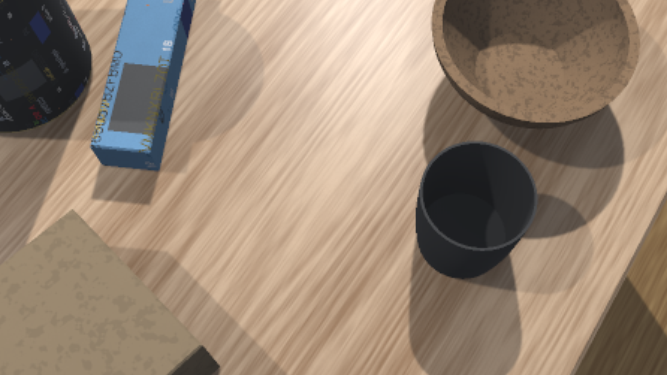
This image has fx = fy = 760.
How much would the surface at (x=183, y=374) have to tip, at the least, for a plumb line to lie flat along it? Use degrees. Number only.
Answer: 1
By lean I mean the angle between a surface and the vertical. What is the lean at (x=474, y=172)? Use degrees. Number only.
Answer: 4
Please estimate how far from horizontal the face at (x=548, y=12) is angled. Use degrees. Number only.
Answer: 52
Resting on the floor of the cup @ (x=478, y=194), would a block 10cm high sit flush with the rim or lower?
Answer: No.
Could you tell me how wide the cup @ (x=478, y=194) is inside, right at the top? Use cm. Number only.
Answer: 4
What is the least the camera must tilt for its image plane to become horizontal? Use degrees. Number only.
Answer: 24
